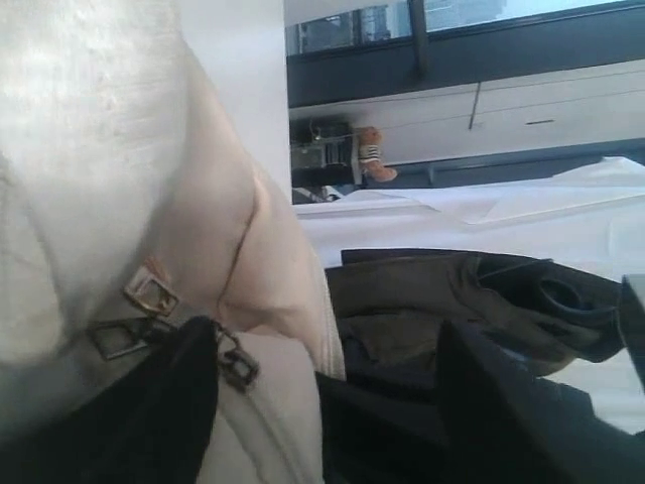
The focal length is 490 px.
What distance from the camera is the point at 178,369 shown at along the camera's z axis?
0.301 feet

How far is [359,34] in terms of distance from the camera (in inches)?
81.99

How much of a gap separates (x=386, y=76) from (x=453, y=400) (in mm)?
2111

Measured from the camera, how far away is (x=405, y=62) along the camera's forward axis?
209.0cm

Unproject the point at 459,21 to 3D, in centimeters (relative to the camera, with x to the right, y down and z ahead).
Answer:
(57.8, -82.9, 209.2)

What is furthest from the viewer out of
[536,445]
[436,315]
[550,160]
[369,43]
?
[550,160]

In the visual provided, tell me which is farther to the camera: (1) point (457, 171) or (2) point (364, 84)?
(1) point (457, 171)

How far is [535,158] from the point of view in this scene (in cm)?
286.6

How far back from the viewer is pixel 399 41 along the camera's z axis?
2.085 meters

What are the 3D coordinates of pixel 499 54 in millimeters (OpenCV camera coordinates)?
(755, -697, 2117)

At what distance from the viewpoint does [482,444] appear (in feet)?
0.304

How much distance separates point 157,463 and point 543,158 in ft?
10.150

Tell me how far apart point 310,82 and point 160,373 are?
83.90 inches

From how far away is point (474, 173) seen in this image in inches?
113.72

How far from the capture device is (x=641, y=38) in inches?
81.80

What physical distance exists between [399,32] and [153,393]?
2.175 metres

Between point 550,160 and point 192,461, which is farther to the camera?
point 550,160
